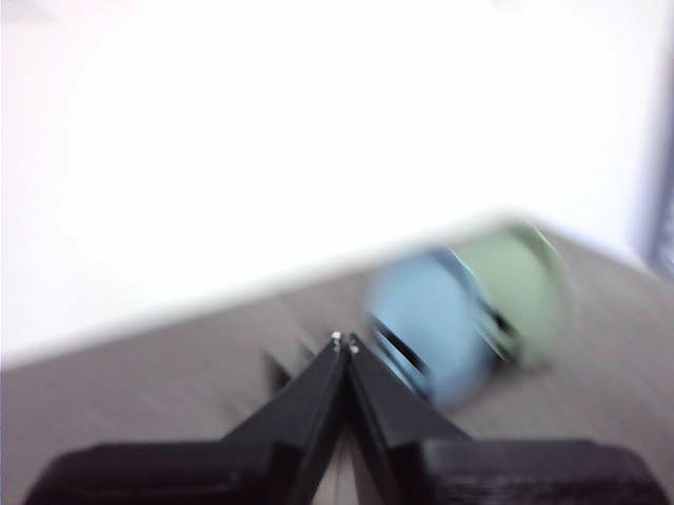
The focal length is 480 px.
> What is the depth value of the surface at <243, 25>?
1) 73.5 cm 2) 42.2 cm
1)
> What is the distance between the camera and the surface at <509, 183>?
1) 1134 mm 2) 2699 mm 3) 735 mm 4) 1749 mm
1)
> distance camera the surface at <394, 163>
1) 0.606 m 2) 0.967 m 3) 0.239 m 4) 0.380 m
2)
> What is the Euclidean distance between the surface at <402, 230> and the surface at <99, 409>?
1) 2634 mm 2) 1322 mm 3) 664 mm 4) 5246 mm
3)
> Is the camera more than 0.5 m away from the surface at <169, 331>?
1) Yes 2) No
1)
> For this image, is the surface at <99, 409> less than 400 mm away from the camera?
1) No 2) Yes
1)
